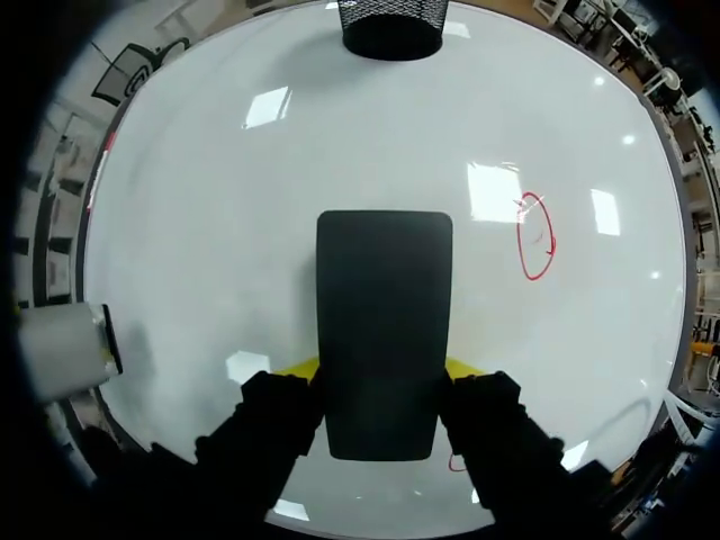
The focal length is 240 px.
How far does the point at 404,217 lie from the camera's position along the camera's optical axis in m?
0.080

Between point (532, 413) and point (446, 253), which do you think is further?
point (532, 413)

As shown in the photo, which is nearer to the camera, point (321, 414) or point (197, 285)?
point (321, 414)

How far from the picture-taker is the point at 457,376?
8.2cm

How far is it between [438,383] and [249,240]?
12.1cm

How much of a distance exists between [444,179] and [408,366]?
0.096 metres

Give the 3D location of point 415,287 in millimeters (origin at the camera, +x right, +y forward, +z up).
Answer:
(14, 81, -6)

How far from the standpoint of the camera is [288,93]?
12.5 cm

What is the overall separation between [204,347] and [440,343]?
144 mm

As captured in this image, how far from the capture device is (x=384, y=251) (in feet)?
0.264

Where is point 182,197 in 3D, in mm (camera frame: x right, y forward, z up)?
(-142, 125, 53)

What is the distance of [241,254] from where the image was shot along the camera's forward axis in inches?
4.77

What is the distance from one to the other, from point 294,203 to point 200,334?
4.17 inches

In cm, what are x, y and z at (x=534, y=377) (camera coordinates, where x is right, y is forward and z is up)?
(9.9, 11.2, -6.7)

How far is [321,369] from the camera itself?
0.085 meters

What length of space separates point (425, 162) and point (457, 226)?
0.130 ft

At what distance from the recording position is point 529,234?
11.6 centimetres

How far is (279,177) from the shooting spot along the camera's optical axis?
0.122 metres

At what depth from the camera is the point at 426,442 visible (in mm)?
83

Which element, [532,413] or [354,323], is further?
[532,413]

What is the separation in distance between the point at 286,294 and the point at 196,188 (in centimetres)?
10.6
